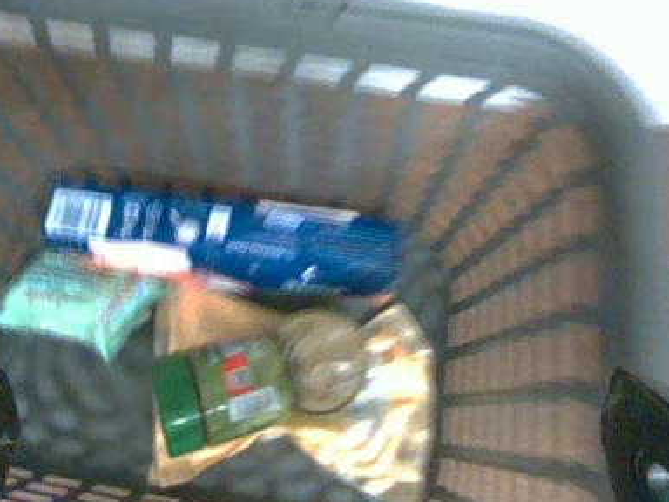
- If a robot misplaced the green-lidded jar @ (220, 382) onto the teal packet @ (77, 302)'s location, which direction in the image fixes it, left or right?
a: right b: left
- a
- If the image is read out row by row starting from the top, is the teal packet @ (77, 302) reached after the green-lidded jar @ (220, 382)?
a: yes b: no
- b
- Moving the teal packet @ (77, 302) only sideways to close the gap with the green-lidded jar @ (220, 382), does it go left or right?
a: right b: left
- a
